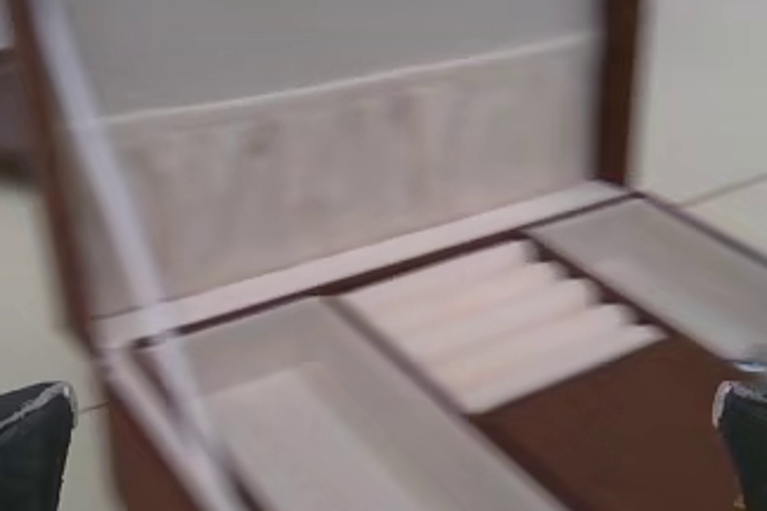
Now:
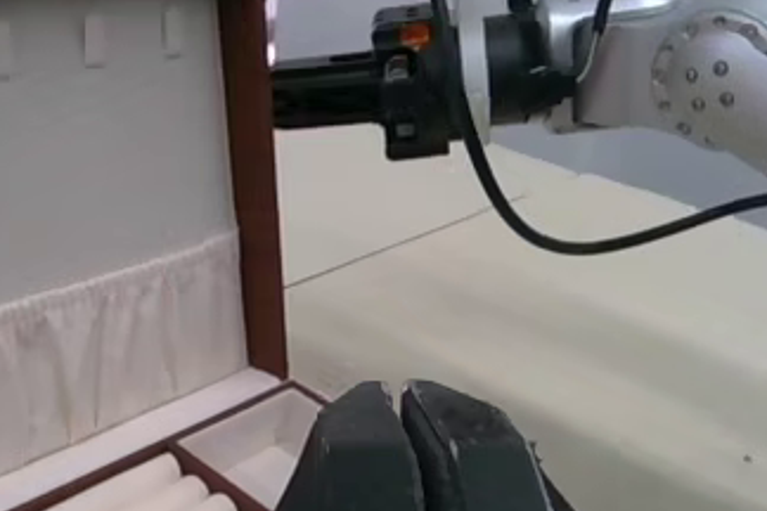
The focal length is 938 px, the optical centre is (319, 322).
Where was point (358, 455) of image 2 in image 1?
on the gripper
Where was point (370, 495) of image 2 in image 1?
on the gripper
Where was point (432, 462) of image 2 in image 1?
on the gripper
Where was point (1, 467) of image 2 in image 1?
[359, 238]
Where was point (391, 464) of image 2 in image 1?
on the gripper
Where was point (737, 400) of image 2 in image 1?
out of view
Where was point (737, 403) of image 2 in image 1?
out of view
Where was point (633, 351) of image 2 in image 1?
out of view
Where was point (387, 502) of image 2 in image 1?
on the gripper
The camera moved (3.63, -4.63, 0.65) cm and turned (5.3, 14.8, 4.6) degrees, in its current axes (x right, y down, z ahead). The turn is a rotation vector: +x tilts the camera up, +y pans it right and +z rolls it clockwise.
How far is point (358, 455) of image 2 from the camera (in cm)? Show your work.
In image 1: it moves with the camera, so can't triangulate
Estimated depth ≈ 7.6 cm
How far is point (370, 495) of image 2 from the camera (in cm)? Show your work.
In image 1: it moves with the camera, so can't triangulate
Estimated depth ≈ 7.1 cm
